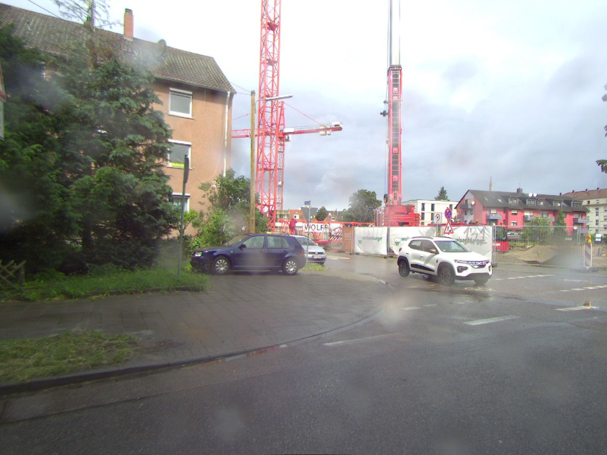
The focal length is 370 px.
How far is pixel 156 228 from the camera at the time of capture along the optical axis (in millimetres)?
11671

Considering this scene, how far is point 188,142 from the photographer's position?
21.3 meters

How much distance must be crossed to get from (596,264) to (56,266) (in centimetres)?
2238

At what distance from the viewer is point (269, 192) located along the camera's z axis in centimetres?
5022

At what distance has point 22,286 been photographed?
746 cm

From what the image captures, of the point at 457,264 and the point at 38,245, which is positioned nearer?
the point at 38,245

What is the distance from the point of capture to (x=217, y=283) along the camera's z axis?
9601mm

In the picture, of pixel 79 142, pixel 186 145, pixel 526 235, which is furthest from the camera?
pixel 526 235

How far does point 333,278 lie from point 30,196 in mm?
8294

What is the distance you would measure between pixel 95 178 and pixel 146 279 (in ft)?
9.67

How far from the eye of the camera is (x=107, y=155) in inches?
414

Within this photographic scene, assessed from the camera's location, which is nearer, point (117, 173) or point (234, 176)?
point (117, 173)

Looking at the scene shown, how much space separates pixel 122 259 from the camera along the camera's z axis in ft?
35.2

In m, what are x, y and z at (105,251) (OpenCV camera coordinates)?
(-5.51, 0.64, 10.50)

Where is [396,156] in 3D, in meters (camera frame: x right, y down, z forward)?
(8.49, -6.28, 34.07)

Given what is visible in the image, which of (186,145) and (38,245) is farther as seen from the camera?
(186,145)

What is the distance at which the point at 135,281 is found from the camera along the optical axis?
27.5 ft

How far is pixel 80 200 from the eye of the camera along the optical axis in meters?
8.83

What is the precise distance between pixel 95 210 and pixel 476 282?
11194 mm

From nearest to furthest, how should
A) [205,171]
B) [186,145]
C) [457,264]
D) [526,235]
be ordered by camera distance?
[457,264]
[205,171]
[186,145]
[526,235]

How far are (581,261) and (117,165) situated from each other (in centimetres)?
1959

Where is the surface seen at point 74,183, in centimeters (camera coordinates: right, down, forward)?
(-541, -100, 899)

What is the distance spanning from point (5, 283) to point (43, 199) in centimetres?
189
